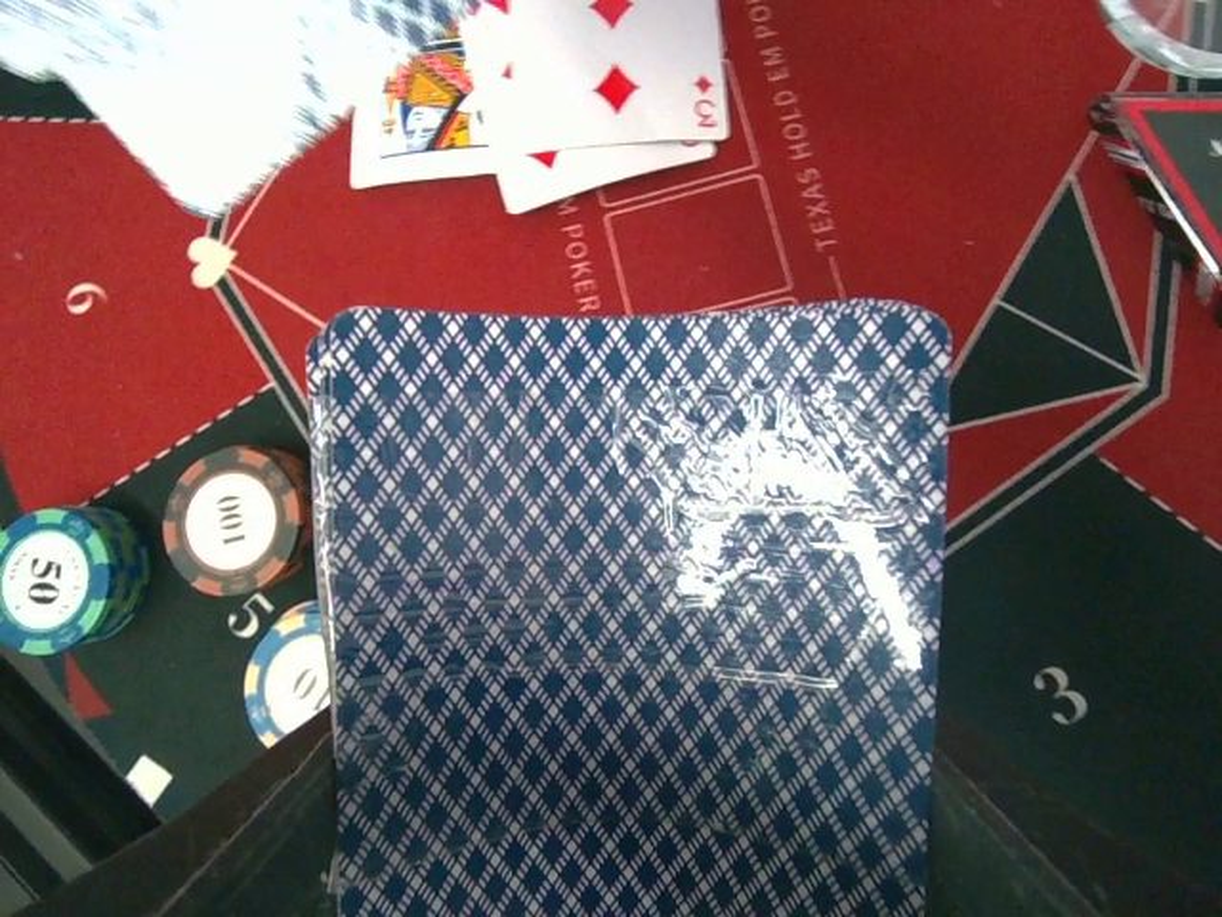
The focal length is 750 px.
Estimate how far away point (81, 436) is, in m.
0.228
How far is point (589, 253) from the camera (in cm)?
21.4
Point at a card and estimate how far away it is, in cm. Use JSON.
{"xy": [413, 123], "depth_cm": 22.3}
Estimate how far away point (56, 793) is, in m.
0.220
